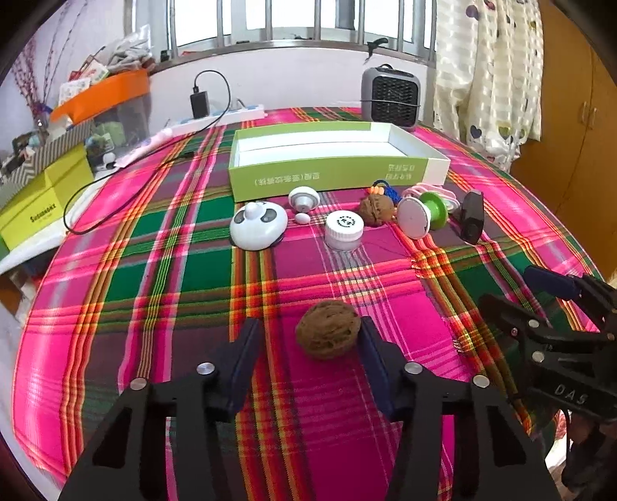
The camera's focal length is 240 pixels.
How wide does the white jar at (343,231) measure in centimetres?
2.7cm
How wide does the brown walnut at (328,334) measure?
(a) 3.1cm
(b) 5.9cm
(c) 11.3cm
(a) 3.1cm
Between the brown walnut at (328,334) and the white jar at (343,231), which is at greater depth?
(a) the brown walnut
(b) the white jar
(b) the white jar
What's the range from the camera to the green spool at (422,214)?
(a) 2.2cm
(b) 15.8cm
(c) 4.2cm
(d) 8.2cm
(b) 15.8cm
